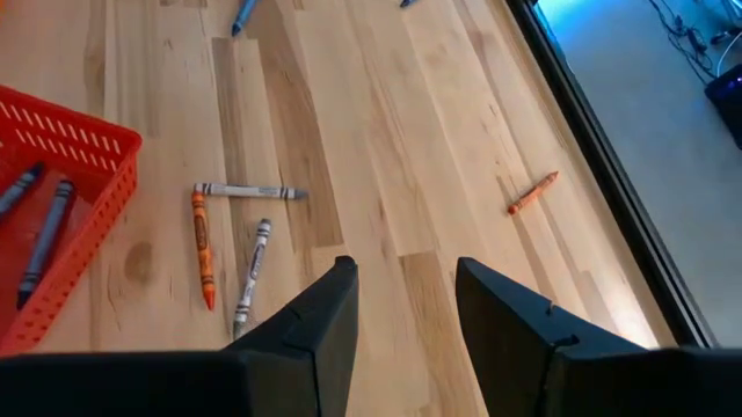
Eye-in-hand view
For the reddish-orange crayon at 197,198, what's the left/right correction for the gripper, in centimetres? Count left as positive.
+15.2
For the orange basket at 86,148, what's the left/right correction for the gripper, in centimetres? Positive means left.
+21.9
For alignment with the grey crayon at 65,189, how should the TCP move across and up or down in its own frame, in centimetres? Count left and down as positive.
+23.7, +2.5
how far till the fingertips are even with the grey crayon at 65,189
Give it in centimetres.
16.0
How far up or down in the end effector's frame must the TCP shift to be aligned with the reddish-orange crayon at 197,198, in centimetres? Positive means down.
+4.0
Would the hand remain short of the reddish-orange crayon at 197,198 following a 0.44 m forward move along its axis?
Nope
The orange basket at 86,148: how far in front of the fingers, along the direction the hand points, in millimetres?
167
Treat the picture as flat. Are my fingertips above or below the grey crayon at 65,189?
Below
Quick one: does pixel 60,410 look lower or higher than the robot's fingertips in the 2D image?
Lower
